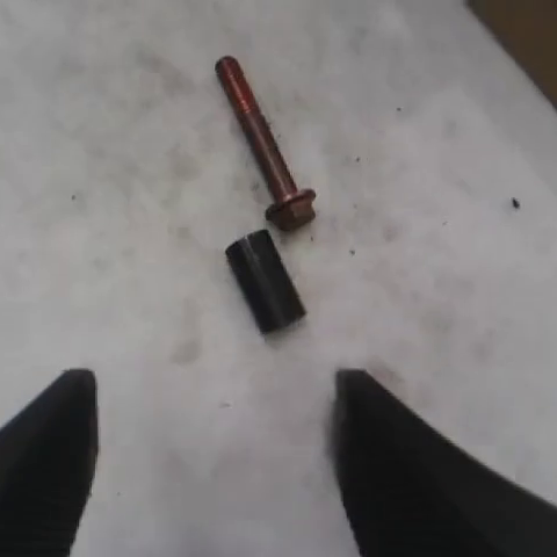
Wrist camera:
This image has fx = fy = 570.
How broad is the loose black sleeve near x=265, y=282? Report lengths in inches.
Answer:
Around 0.7 inches across.
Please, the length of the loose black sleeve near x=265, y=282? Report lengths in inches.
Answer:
About 1.5 inches, I think.
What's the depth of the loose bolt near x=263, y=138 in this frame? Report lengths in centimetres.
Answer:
I'd say 23.0 centimetres.
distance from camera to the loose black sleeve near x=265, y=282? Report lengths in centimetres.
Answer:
Its depth is about 21.2 centimetres.
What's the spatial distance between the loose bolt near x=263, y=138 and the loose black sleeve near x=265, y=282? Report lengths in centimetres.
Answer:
About 6.0 centimetres apart.
